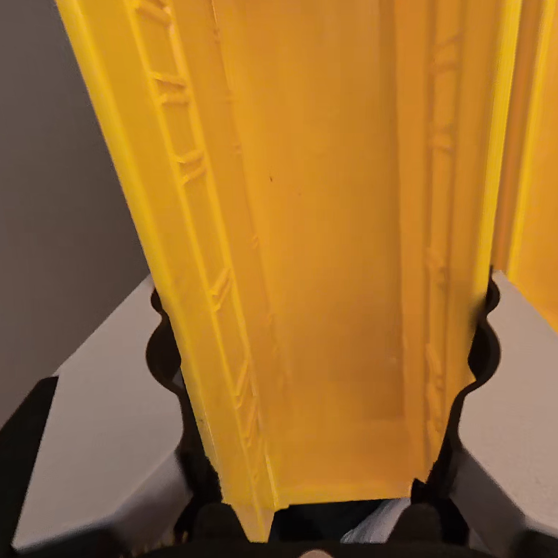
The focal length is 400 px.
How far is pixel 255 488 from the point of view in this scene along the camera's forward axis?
0.19m

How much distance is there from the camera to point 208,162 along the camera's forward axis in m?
0.16

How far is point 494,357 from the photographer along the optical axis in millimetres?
85

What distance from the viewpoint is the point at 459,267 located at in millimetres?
124

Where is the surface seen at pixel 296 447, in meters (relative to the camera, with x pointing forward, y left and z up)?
(0.246, -0.012, -0.108)

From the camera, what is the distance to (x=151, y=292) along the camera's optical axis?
0.12 metres

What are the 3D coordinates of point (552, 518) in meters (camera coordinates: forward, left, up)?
(0.053, -0.041, -0.036)

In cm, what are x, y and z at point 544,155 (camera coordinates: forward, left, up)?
(28.6, -20.5, 9.5)

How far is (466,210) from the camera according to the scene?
0.382 feet

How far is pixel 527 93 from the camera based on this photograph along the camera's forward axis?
7.60 inches

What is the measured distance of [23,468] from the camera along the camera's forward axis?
0.07m

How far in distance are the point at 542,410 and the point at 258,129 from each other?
0.17 metres

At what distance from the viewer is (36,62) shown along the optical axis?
1.131 feet
